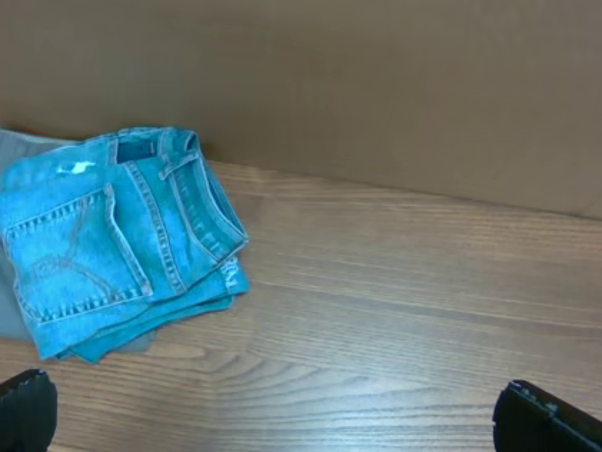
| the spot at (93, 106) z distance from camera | 56 centimeters. |
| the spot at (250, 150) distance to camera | 60 centimeters. |
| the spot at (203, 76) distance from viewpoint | 49 centimeters. |
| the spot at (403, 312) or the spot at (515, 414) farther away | The spot at (403, 312). |
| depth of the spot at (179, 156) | 54 centimeters. |
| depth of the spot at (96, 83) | 52 centimeters. |
